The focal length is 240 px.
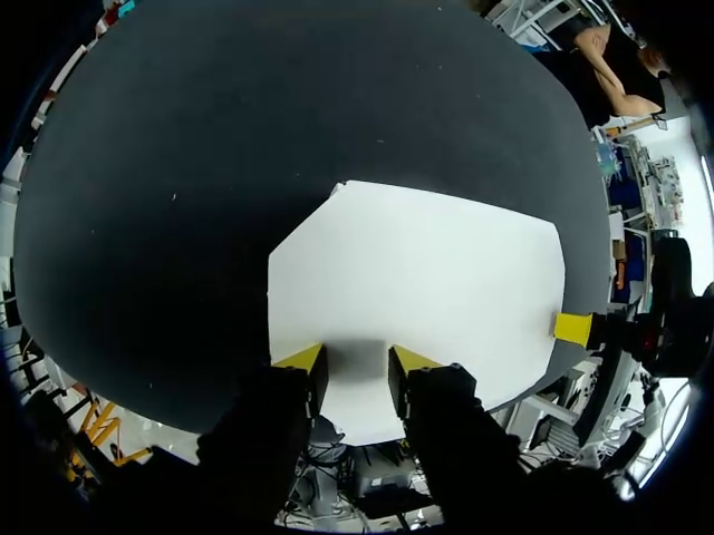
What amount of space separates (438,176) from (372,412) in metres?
0.17

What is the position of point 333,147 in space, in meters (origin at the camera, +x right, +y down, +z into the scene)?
(-0.018, -0.080, 0.151)

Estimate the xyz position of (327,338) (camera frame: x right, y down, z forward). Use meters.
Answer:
(-0.014, 0.035, 0.104)

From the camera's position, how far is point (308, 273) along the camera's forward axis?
100mm

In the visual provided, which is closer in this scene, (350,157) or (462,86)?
(350,157)

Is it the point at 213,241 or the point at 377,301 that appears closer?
the point at 377,301

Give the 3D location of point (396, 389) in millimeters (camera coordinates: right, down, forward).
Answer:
(15, 51, 83)

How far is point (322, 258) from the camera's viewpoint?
101 mm

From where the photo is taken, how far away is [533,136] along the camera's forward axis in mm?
218

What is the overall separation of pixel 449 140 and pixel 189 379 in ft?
0.93

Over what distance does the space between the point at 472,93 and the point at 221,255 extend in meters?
0.29

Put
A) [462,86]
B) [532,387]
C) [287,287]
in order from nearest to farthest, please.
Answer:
[287,287] → [462,86] → [532,387]

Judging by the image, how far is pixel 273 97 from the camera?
140 mm

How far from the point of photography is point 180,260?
0.406 ft

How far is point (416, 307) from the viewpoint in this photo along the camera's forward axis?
0.11m

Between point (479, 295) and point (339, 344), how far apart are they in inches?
3.30

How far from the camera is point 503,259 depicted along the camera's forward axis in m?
0.14

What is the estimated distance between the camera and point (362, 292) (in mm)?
105

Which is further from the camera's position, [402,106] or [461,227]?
[402,106]

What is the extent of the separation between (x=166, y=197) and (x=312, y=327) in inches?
5.41

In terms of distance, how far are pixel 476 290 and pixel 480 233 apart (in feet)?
0.11

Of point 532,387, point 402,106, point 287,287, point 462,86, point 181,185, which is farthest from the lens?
point 532,387

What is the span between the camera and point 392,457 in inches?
28.49
